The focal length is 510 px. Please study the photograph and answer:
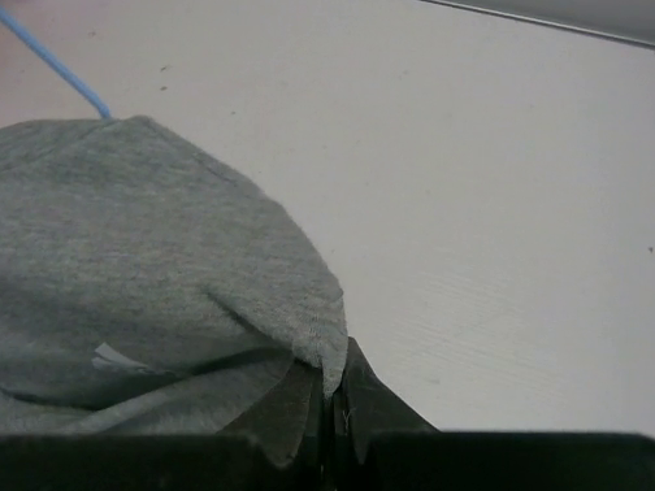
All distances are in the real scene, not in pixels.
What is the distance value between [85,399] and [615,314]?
33.1 centimetres

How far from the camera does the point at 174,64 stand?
471mm

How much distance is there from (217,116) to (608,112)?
0.34 m

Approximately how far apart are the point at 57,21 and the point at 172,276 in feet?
1.48

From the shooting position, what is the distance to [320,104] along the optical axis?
1.468 feet

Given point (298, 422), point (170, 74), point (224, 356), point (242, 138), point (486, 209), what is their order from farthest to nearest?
1. point (170, 74)
2. point (242, 138)
3. point (486, 209)
4. point (224, 356)
5. point (298, 422)

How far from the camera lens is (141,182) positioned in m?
0.20

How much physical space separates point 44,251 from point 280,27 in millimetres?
390

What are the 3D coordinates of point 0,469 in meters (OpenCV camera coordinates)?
(-0.021, 0.015, 0.032)

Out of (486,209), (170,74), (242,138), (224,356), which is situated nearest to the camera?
(224,356)

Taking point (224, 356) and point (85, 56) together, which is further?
point (85, 56)

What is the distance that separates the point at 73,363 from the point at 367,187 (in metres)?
0.25

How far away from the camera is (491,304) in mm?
347

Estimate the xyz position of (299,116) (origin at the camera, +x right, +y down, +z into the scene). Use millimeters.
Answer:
(-24, -110, 440)

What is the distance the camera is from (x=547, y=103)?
1.498 ft

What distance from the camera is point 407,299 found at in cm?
34.7

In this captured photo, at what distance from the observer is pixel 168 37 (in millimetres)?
492

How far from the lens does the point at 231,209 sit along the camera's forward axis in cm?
18.8

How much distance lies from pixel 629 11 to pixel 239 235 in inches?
21.82

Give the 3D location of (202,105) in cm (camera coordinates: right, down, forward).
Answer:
(-10.7, -11.9, 44.4)

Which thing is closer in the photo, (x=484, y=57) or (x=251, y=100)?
(x=251, y=100)

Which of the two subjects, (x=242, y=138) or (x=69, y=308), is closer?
(x=69, y=308)

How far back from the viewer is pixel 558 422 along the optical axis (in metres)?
0.30
